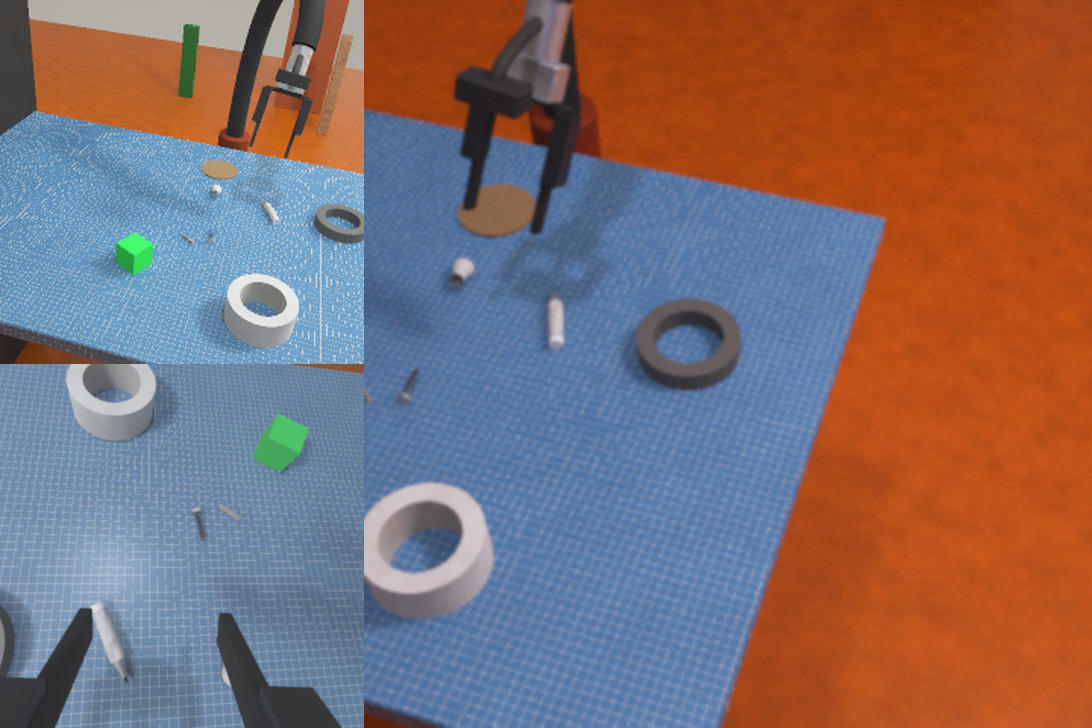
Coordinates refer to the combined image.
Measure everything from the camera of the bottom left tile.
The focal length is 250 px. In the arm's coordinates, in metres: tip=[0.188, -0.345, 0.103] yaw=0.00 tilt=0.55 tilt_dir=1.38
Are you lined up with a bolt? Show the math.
Bolt: pixel (199, 521)
Going straight down, the gripper lands at: (139, 620)
Offset right in the picture: about 0.070 m
Offset up in the picture: about 0.123 m
Picture right, in the arm's axes = (cos(yaw), sin(yaw)) = (cos(0.00), sin(0.00)) = (1.000, 0.000)
Picture up, in the arm's axes = (-sin(yaw), cos(yaw)) = (0.000, 1.000)
Move = offset right * picture right + offset up * picture up = 0.070 * (1.000, 0.000) + 0.123 * (0.000, 1.000) = (0.070, 0.123) m
Goal = tip + move = (0.188, -0.345) + (0.070, 0.123) = (0.258, -0.222) m
Distance to move = sqrt(0.070^2 + 0.123^2) = 0.142 m
Lined up (within 0.02 m)? 0.142 >= 0.02, so no
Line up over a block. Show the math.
Block: pixel (281, 442)
Going straight down, the gripper lands at: (139, 620)
Offset right in the picture: about 0.173 m
Offset up in the picture: about 0.230 m
Picture right, in the arm's axes = (cos(yaw), sin(yaw)) = (cos(0.00), sin(0.00)) = (1.000, 0.000)
Picture up, in the arm's axes = (-sin(yaw), cos(yaw)) = (0.000, 1.000)
Move = offset right * picture right + offset up * picture up = 0.173 * (1.000, 0.000) + 0.230 * (0.000, 1.000) = (0.173, 0.230) m
Goal = tip + move = (0.188, -0.345) + (0.173, 0.230) = (0.361, -0.115) m
Distance to move = sqrt(0.173^2 + 0.230^2) = 0.288 m
Lined up to begin with (within 0.02 m)? 0.288 >= 0.02, so no
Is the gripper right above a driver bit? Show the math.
Driver bit: pixel (229, 511)
Going straight down, the gripper lands at: (139, 620)
Offset right in the picture: about 0.113 m
Offset up in the picture: about 0.141 m
Picture right, in the arm's axes = (cos(yaw), sin(yaw)) = (cos(0.00), sin(0.00)) = (1.000, 0.000)
Picture up, in the arm's axes = (-sin(yaw), cos(yaw)) = (0.000, 1.000)
Move = offset right * picture right + offset up * picture up = 0.113 * (1.000, 0.000) + 0.141 * (0.000, 1.000) = (0.113, 0.141) m
Goal = tip + move = (0.188, -0.345) + (0.113, 0.141) = (0.301, -0.204) m
Distance to move = sqrt(0.113^2 + 0.141^2) = 0.181 m
Lined up (within 0.02 m)? 0.181 >= 0.02, so no
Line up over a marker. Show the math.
Marker: pixel (110, 637)
Going straight down, the gripper lands at: (139, 620)
Offset right in the picture: about -0.031 m
Offset up in the picture: about -0.017 m
Picture right, in the arm's axes = (cos(yaw), sin(yaw)) = (cos(0.00), sin(0.00)) = (1.000, 0.000)
Picture up, in the arm's axes = (-sin(yaw), cos(yaw)) = (0.000, 1.000)
Move = offset right * picture right + offset up * picture up = -0.031 * (1.000, 0.000) + (-0.017) * (0.000, 1.000) = (-0.031, -0.017) m
Goal = tip + move = (0.188, -0.345) + (-0.031, -0.017) = (0.157, -0.362) m
Distance to move = sqrt((-0.031)^2 + (-0.017)^2) = 0.035 m
Lined up to begin with (within 0.02 m)? 0.035 >= 0.02, so no
